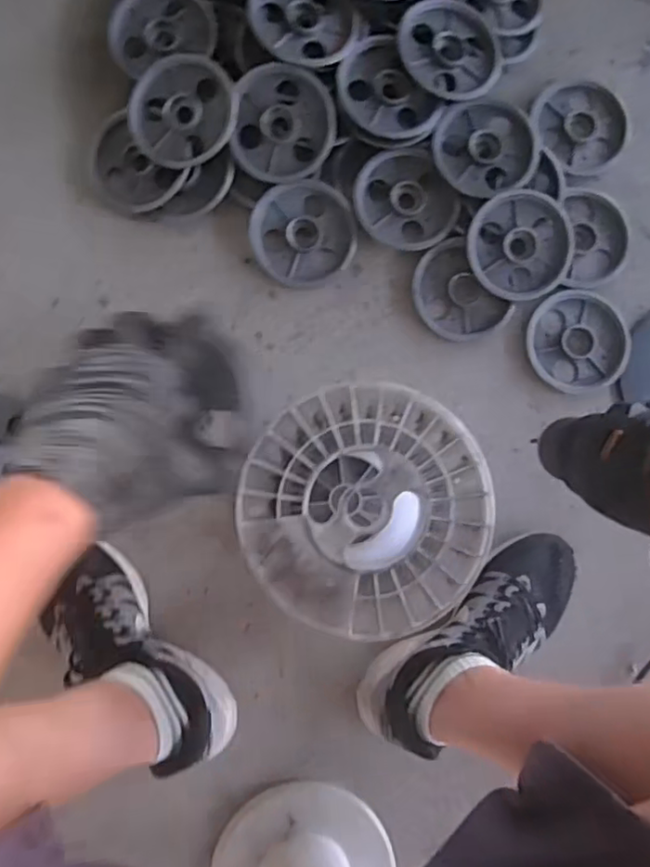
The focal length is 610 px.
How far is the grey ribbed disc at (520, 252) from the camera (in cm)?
71.8
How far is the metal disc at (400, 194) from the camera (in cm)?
72.0
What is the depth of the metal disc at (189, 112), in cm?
69.1
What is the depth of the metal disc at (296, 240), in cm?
72.7
